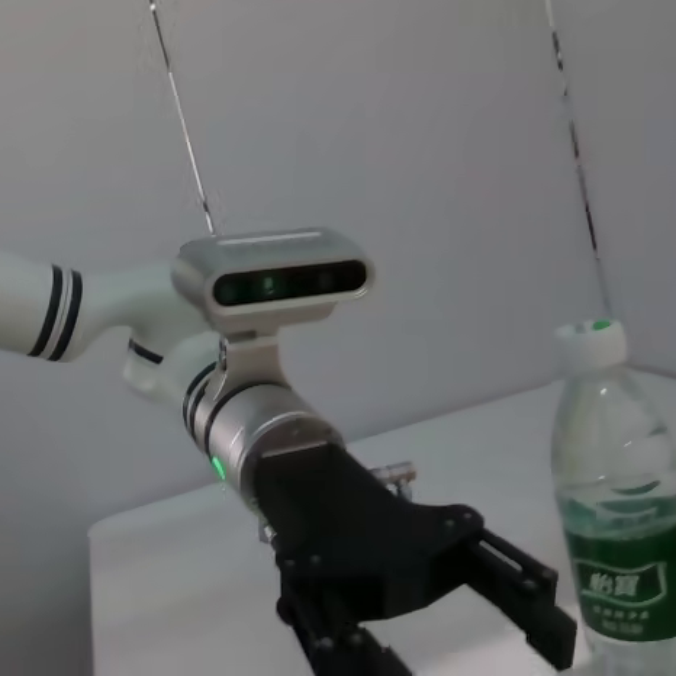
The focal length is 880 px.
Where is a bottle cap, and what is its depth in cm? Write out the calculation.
Location: (594, 345)
Edge pixels: (562, 352), (626, 338)
Span in pixels = sqrt((626 - 562)^2 + (352 - 338)^2) = 66 px
Physical span: about 2.9 cm
Depth = focal length * physical span / span in pixels = 880 * 2.9 / 66 = 38.7 cm
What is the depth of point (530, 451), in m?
0.780
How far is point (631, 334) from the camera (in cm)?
93.2
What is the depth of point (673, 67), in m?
0.762
